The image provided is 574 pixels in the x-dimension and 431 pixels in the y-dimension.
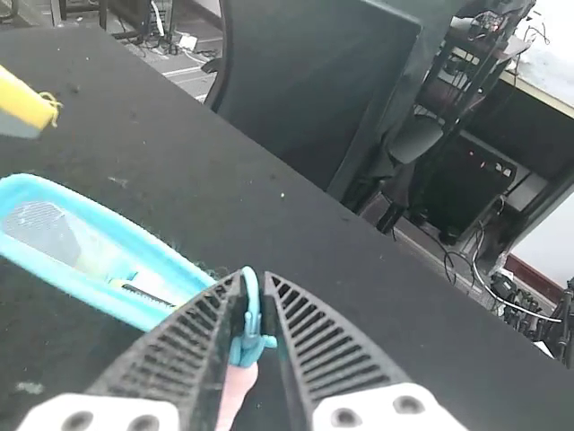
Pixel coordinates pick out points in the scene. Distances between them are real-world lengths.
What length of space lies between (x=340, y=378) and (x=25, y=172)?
1.338 feet

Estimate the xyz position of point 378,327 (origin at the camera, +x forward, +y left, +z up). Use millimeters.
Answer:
(390, -92, -112)

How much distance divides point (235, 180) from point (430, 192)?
45.83 inches

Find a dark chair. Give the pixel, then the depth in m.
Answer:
(314, 81), 0.662 m

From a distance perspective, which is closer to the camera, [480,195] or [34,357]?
[34,357]

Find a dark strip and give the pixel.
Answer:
(149, 296)

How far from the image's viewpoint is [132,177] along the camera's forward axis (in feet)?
1.412

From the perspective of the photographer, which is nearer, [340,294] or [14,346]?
[14,346]

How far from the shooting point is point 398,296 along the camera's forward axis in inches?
16.64

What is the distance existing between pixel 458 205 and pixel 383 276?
3.704 feet

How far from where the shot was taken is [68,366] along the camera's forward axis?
0.287 m

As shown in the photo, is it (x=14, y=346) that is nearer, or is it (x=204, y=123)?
(x=14, y=346)

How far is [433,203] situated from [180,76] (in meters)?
1.302

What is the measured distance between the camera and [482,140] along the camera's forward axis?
133.5 cm

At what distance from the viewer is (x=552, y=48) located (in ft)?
3.918

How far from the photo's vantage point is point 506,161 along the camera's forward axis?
1.278 meters

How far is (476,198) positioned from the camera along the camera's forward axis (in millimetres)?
1387

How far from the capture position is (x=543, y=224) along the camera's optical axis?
1.463 meters

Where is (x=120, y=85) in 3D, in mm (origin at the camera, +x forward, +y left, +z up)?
(544, 215, 165)
